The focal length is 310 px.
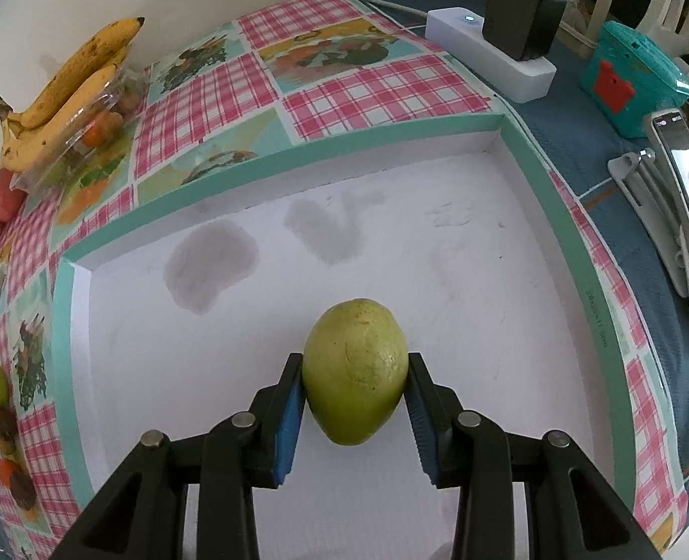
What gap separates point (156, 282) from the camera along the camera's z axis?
156mm

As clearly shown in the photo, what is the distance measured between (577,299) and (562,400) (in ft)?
0.160

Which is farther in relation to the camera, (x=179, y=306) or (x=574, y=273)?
(x=179, y=306)

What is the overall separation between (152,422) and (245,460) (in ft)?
0.359

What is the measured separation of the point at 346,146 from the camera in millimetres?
147

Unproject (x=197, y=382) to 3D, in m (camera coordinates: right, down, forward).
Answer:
(-0.073, 0.051, 0.135)

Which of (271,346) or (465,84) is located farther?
(465,84)

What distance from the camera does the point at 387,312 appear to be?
10.7 centimetres

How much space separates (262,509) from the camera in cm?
11.2

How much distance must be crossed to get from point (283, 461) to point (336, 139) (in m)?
0.139

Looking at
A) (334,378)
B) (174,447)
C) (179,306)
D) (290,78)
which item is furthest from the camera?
(290,78)

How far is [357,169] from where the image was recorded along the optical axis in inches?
6.19

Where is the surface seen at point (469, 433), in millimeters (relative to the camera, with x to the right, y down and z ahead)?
(32, 40, 68)

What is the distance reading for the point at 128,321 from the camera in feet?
0.495

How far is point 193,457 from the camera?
6.4 cm

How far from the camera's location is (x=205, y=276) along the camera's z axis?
15.2cm

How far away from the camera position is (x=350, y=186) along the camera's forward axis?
0.517 ft

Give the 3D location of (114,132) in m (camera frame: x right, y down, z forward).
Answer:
(-0.224, -0.143, 0.210)

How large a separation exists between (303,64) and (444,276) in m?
0.192

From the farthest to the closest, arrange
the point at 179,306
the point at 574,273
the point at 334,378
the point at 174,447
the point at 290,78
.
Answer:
the point at 290,78 → the point at 179,306 → the point at 574,273 → the point at 334,378 → the point at 174,447

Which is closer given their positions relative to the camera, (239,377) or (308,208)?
(239,377)

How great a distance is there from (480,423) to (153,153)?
254 millimetres

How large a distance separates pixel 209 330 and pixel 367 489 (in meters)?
0.106
